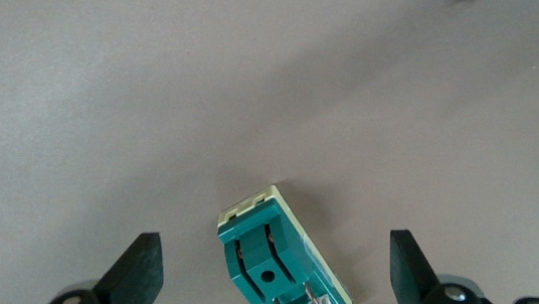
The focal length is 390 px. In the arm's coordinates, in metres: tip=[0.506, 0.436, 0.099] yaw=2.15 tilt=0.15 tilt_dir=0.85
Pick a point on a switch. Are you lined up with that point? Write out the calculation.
Switch: pixel (285, 271)
Where the gripper would land: (278, 147)
Offset right in the image ~ 0.003 m
Offset up in the image ~ -0.063 m
Image right, in the arm's axes = (cos(yaw), sin(yaw)) = (cos(2.15), sin(2.15)) = (-0.547, 0.837)
Image up, in the arm's axes = (-sin(yaw), cos(yaw)) = (-0.837, -0.547)
Move = offset right * image right + offset up * image up = 0.003 * (-0.547, 0.837) + (-0.063) * (-0.837, -0.547) = (0.051, 0.037) m
New position = tip + move = (0.506, 0.436) + (0.051, 0.037) = (0.557, 0.473) m
Length of the move = sqrt(0.051**2 + 0.037**2) = 0.063 m
Lined up (within 0.02 m)? 0.063 >= 0.02, so no
